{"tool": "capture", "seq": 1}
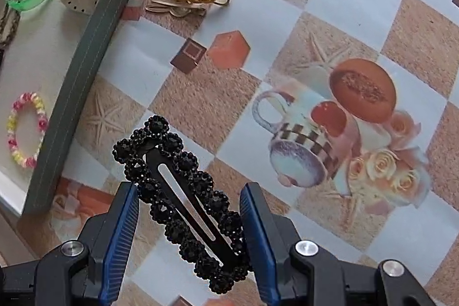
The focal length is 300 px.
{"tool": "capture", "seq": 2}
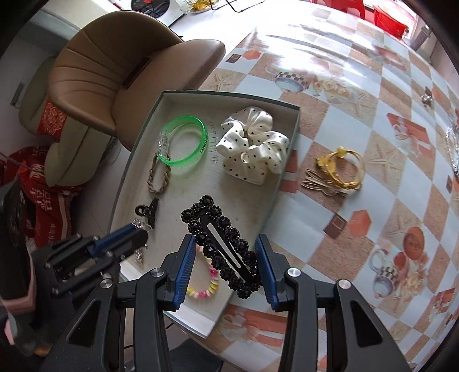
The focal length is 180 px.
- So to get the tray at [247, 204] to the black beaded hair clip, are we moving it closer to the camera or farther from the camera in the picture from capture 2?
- Closer
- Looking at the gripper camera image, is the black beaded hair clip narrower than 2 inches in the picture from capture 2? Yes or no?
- Yes
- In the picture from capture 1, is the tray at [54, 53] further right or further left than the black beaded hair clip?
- Left
